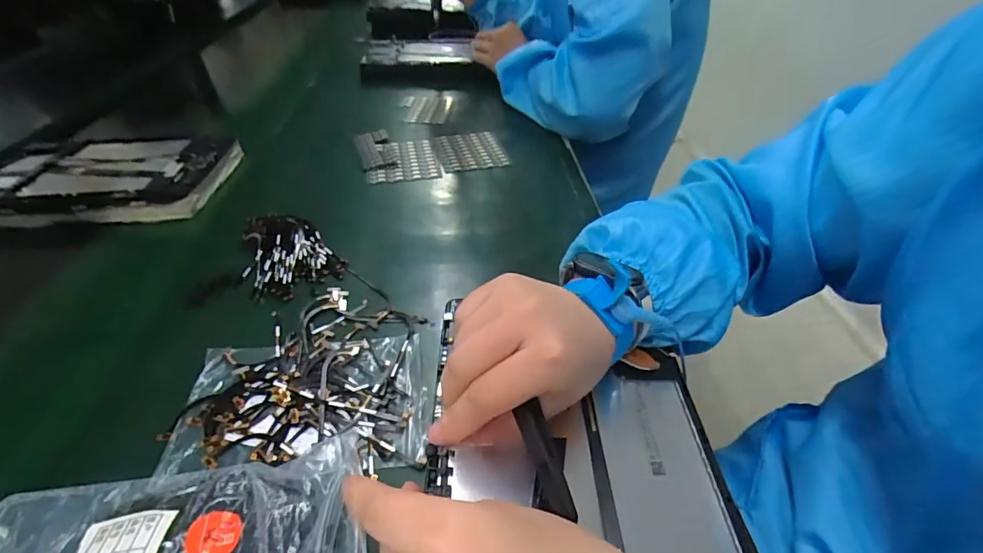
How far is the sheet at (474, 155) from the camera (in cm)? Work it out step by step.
Endpoints: (435, 155), (502, 148)
Physical span ≈ 8.6 cm
Span in pixels = √((502 − 435)² + (155 − 148)²) = 67 px
Focal length ≈ 460 px
Depth = focal length × physical span ÷ span in pixels = 460 × 8.6 ÷ 67 = 59.0 cm
